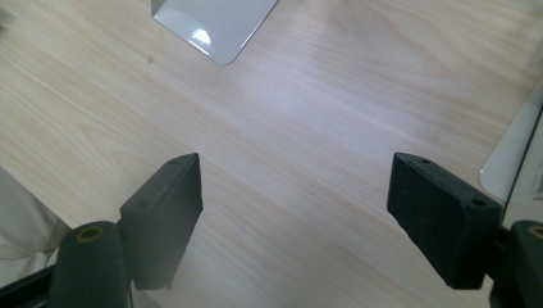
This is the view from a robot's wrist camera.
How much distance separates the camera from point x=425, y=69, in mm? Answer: Roughly 182 mm.
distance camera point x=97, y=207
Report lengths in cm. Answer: Roughly 22.3 cm.
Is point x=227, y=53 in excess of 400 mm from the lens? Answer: No.
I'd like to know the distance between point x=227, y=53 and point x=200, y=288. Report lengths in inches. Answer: Roughly 6.9 in.
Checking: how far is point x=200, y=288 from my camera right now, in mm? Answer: Roughly 197 mm.
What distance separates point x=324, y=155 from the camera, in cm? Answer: Roughly 18.9 cm.
